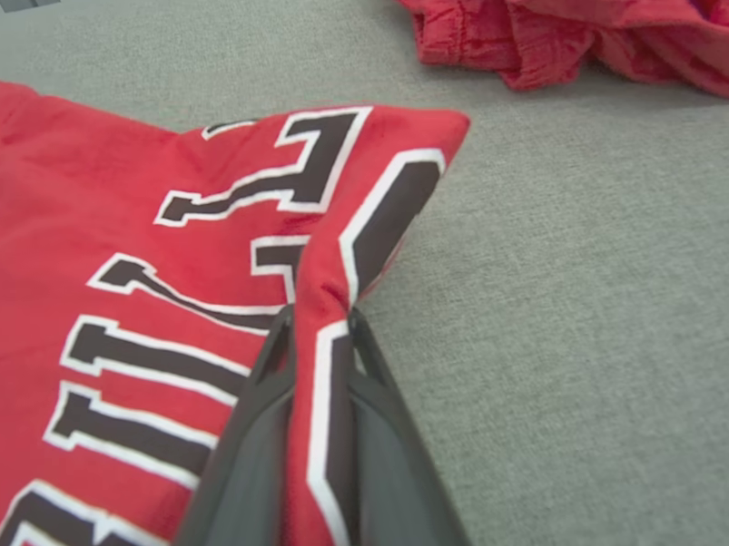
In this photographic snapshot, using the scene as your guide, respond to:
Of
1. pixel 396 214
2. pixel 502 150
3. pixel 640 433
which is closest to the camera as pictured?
pixel 396 214

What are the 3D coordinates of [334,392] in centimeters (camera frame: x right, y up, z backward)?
(-0.5, -1.9, -7.2)

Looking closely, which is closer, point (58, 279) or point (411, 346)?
point (58, 279)

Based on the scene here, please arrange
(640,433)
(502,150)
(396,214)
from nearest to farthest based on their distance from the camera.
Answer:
(396,214), (640,433), (502,150)

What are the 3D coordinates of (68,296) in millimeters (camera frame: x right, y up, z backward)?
(-72, -6, -101)

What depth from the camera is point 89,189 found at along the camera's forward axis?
123 millimetres

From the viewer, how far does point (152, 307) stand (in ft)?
0.334

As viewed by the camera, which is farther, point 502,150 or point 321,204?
point 502,150

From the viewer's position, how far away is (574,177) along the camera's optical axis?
18.1 centimetres

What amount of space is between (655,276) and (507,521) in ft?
0.301

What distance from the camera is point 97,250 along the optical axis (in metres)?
0.109

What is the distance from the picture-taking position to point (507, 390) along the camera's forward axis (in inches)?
5.12

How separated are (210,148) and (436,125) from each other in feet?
0.206

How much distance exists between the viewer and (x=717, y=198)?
0.175 meters

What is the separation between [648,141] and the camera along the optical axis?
19.3cm

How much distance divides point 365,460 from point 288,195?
0.062m

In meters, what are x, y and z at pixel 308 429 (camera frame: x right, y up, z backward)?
(-0.009, -0.024, -0.068)

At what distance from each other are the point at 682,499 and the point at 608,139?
0.135 meters

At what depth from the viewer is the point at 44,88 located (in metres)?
0.207

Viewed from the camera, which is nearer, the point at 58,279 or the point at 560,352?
the point at 58,279

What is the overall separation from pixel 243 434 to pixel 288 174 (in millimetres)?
62

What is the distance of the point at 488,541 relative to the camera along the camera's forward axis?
110mm

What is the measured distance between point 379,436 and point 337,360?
0.048 ft
